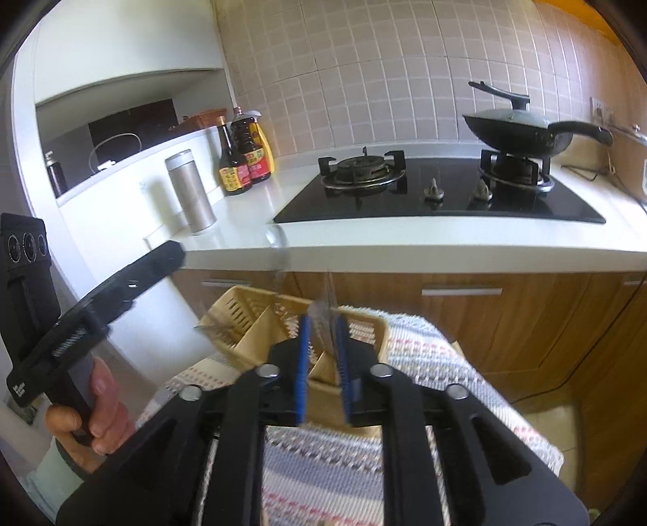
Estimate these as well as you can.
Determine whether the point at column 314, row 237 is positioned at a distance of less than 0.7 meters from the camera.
Yep.
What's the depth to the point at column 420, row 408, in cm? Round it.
6 centimeters.
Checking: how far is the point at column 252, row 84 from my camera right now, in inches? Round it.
30 inches.
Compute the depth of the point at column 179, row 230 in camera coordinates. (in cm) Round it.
62 centimeters.
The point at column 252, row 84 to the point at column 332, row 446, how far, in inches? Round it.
43 inches.
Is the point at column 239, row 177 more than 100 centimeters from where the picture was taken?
Nope.
